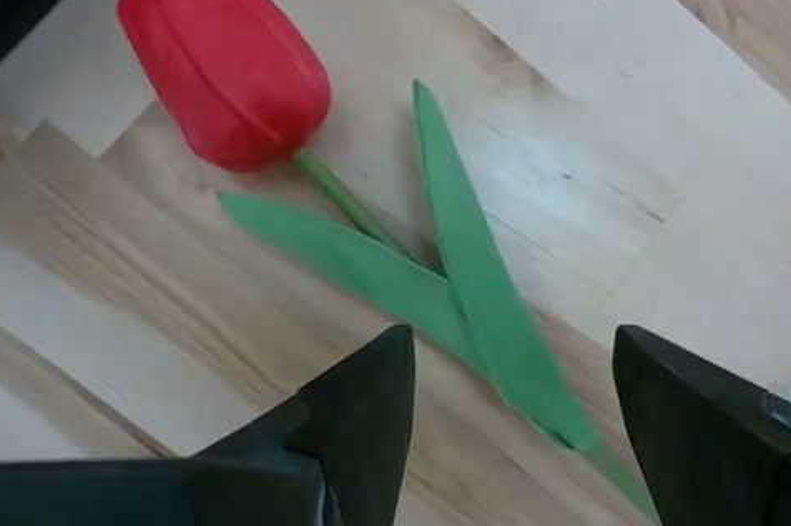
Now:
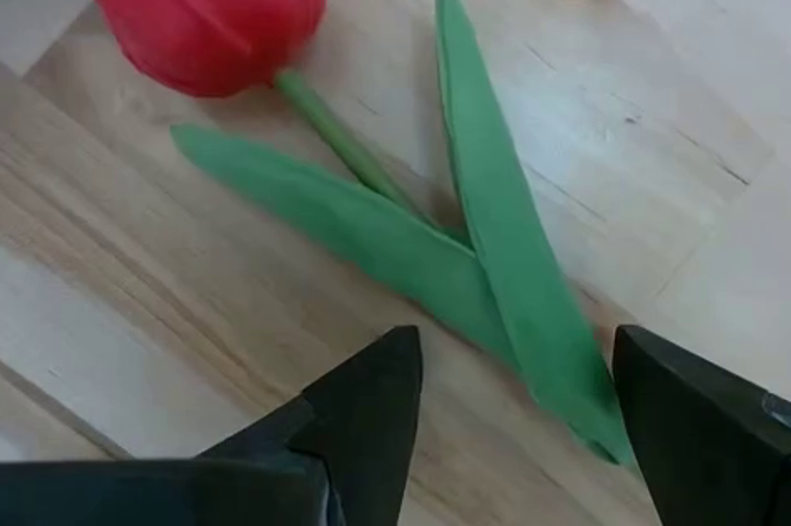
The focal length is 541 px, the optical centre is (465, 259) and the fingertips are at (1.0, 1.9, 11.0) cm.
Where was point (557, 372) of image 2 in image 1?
[519, 376]
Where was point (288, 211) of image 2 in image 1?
[304, 254]
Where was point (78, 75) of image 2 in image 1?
[140, 156]
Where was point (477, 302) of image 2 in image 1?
[452, 320]
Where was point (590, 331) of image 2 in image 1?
[543, 342]
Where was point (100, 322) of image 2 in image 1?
[151, 345]
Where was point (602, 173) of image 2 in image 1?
[546, 217]
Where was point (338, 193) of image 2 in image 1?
[341, 238]
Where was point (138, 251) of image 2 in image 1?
[182, 288]
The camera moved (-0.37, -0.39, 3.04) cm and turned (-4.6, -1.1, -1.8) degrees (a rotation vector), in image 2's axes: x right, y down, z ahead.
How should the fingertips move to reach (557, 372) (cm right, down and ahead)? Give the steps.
Same point in image 1: (519, 376)
Lens distortion: small
With the camera's turn undone = (519, 376) rotated by (4.6, 1.1, 1.8) degrees = (526, 333)
Shift in y = 333 - 372 = -39 px
Pixels from centre = 333 - 259 = 74 px
Depth = (focal length * move down - pixels from centre * move ahead) / shift = (541 * (-0.39) - 74 * 3.04) / (-39) = (-210.99 - 224.96) / (-39) = -435.95 / (-39) = 11.2 cm
Right of the camera = (x - centre x) * depth / focal length = (557 - 465) * 11.2 / 541 = 1.9 cm
Down from the camera = (y - centre y) * depth / focal length = (372 - 259) * 11.2 / 541 = 2.3 cm
From the fingertips = (right, down, depth) - fingertips = (1.9, 2.3, 11.2) - (1.0, 1.9, 11.0) = (0.9, 0.4, 0.2) cm
Between the fingers? yes
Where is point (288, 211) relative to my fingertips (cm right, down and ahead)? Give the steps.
Same point in image 1: (304, 254)
Lens distortion: small
With the camera's turn undone = (304, 254) rotated by (4.6, 1.1, 1.8) degrees = (315, 206)
Shift in x = 315 - 288 = 27 px
Pixels from centre = 315 - 465 = -150 px
Depth = (focal length * move right - pixels from centre * move ahead) / shift = (541 * (-0.37) - (-150) * 3.04) / 27 = (-200.17 - (-456)) / 27 = 255.83 / 27 = 9.5 cm
Right of the camera = (x - centre x) * depth / focal length = (288 - 465) * 9.5 / 541 = -3.1 cm
Down from the camera = (y - centre y) * depth / focal length = (211 - 259) * 9.5 / 541 = -0.8 cm
From the fingertips = (right, down, depth) - fingertips = (-3.1, -0.8, 9.5) - (1.0, 1.9, 11.0) = (-4.1, -2.7, -1.5) cm
Between the fingers? no
